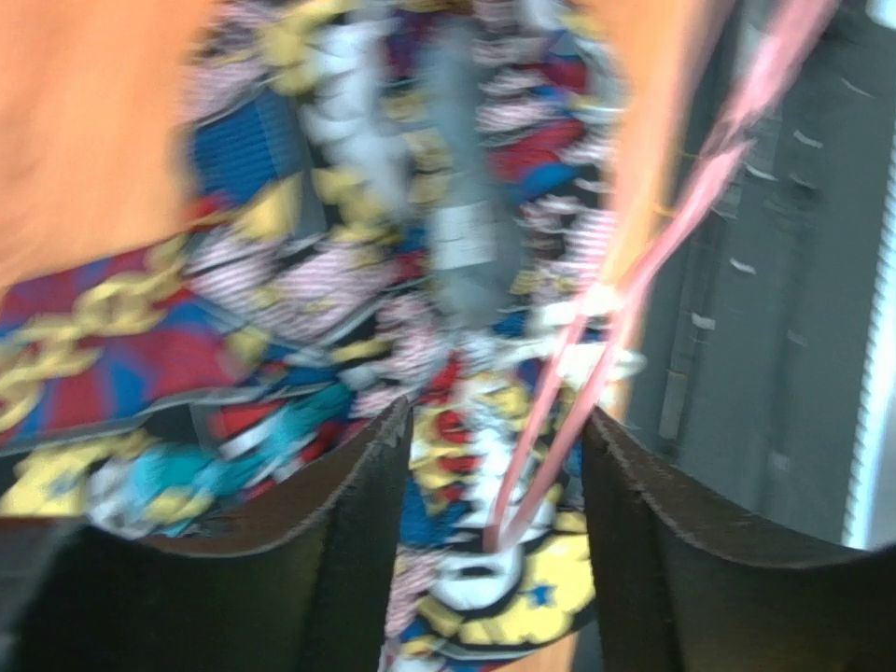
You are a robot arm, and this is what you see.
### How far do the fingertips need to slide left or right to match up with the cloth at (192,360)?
It comes to 5.7 in to the left.

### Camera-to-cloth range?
About 11.2 in from the camera.

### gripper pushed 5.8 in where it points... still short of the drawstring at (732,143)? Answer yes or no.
yes

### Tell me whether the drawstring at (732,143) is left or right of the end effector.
From what I can see, right.

